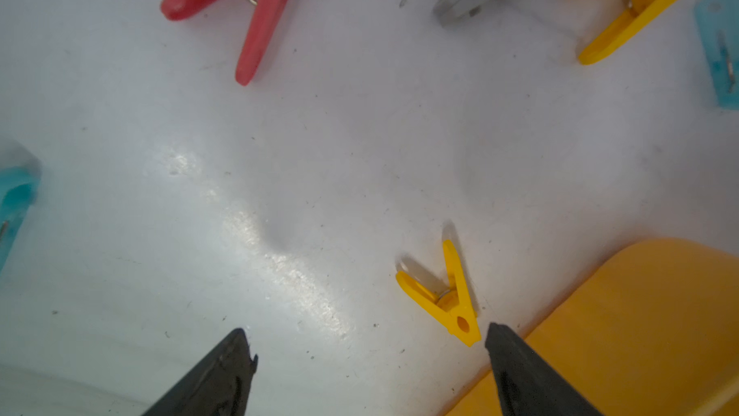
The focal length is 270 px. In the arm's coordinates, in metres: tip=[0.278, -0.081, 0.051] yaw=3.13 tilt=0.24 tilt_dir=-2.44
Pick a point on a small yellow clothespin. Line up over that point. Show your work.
Small yellow clothespin: at (445, 297)
Spot straight below the gripper: (344, 268)
Offset right in the image: about 0.050 m
Offset up in the image: about -0.017 m
Image right, in the arm's axes = (cos(yaw), sin(yaw)) = (cos(3.13), sin(3.13)) = (-1.000, 0.012)
Image up, in the arm's axes = (-sin(yaw), cos(yaw)) = (-0.012, -1.000)
Move = offset right * image right + offset up * image up = 0.050 * (-1.000, 0.012) + (-0.017) * (-0.012, -1.000) = (-0.050, 0.018) m
New position = tip + move = (0.278, -0.081) + (-0.050, 0.018) = (0.228, -0.063) m
Distance to move = sqrt((-0.050)^2 + 0.018^2) = 0.053 m
Lined up before moving (within 0.02 m)? 0.053 >= 0.02, so no
